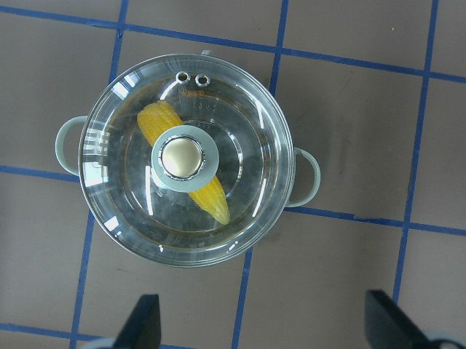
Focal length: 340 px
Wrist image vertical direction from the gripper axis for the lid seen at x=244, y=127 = up
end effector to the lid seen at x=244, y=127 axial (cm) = 27.4
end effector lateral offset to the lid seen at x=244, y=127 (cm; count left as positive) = 0.1
